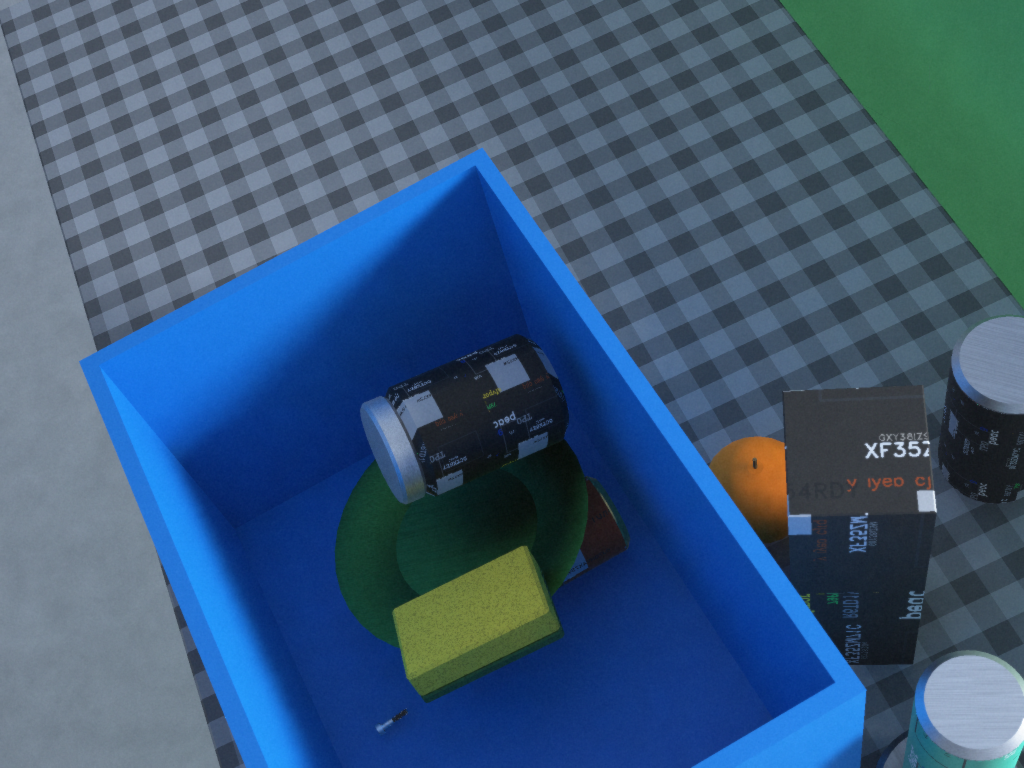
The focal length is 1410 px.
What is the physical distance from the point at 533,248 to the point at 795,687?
0.888ft

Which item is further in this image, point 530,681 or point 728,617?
point 530,681

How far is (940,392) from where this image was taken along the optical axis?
0.930 metres

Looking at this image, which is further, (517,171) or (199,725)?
(199,725)

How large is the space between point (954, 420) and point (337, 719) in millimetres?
420

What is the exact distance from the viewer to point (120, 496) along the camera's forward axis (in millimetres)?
2148

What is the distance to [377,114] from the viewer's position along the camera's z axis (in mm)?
1153

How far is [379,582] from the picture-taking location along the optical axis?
86.6 centimetres

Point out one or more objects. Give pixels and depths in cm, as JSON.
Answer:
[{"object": "sponge", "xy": [476, 624], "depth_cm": 78.1}, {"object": "bolt", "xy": [389, 722], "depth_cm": 87.5}]

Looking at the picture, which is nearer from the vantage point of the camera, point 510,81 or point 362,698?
point 362,698

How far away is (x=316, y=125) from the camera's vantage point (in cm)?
116.0

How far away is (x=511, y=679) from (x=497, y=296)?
24.4cm

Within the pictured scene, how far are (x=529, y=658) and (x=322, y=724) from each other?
0.447 feet

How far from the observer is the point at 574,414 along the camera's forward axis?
3.164 ft

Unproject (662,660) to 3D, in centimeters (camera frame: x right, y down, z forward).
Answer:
(9.3, 17.0, 86.8)

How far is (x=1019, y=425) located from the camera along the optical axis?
794 millimetres

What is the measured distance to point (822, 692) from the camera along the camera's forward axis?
621 mm

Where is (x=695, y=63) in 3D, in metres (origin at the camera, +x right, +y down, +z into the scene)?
(0.145, -0.254, 1.117)
